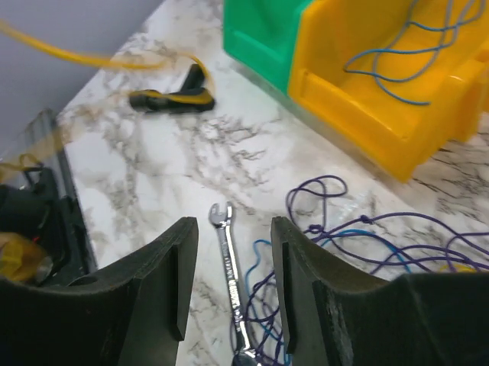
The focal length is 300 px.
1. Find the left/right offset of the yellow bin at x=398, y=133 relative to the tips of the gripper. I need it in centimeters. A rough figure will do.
10 centimeters to the right
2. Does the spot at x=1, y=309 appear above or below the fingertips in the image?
below
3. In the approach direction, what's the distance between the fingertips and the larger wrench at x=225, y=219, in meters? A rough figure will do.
about 0.07 meters
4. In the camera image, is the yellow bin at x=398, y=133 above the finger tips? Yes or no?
yes
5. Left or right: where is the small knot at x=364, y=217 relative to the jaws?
right
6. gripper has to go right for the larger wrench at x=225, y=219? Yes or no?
no
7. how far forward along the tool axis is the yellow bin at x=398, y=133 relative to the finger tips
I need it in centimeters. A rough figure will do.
about 6 centimeters
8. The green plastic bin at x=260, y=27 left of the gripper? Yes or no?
no
